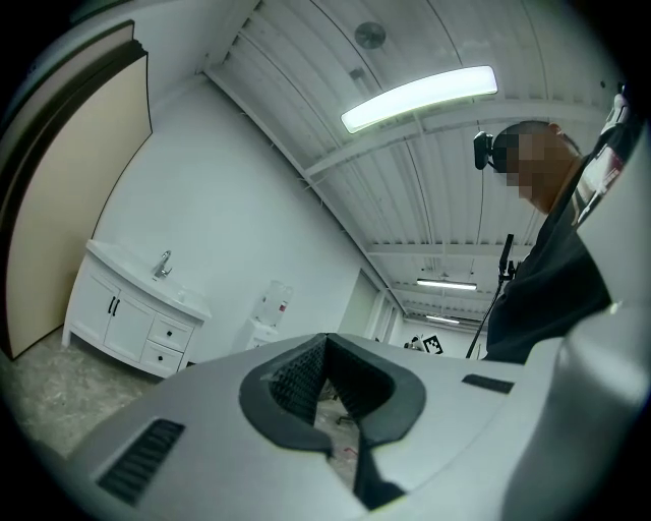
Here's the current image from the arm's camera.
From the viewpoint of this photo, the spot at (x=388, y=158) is 1.50 meters away.
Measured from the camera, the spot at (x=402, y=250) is 2.65 meters away.
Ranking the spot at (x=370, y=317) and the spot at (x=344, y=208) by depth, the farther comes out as the spot at (x=370, y=317).
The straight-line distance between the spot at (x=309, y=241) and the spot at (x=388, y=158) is 1.51 meters.
